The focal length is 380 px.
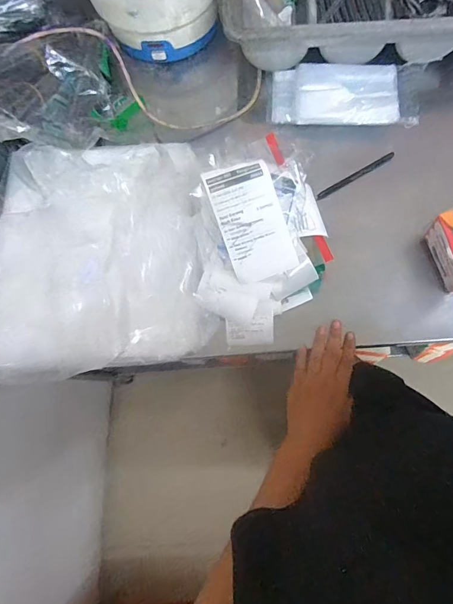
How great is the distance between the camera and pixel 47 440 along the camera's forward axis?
1.030 metres

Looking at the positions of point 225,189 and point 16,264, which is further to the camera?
point 16,264

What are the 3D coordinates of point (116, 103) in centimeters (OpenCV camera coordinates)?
(-16.9, -31.8, 60.1)

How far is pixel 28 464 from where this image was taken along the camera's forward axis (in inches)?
38.16

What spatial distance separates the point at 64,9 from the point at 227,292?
0.504 metres

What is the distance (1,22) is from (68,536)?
1.122 meters

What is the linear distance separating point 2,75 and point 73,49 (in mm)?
120

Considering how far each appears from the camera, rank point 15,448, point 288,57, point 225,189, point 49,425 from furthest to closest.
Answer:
point 49,425, point 15,448, point 288,57, point 225,189

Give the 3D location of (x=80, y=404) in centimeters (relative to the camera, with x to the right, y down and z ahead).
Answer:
(-40.0, 28.1, 117.1)

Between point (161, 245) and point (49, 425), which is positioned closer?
point (161, 245)

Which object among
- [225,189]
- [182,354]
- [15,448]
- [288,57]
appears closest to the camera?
[225,189]

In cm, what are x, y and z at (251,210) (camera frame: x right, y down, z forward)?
(3.4, -11.4, 45.5)

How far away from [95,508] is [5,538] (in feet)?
1.158

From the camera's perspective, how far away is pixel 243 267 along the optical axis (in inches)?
18.47

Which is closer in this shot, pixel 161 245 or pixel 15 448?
pixel 161 245

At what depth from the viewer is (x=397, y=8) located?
0.501 metres

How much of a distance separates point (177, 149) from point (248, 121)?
122 millimetres

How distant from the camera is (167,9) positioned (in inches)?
20.88

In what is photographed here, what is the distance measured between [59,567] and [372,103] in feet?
4.015

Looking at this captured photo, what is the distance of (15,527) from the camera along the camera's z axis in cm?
92.4

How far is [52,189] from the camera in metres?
0.494

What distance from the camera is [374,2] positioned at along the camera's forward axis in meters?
0.530

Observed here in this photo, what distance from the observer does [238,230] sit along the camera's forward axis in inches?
18.11
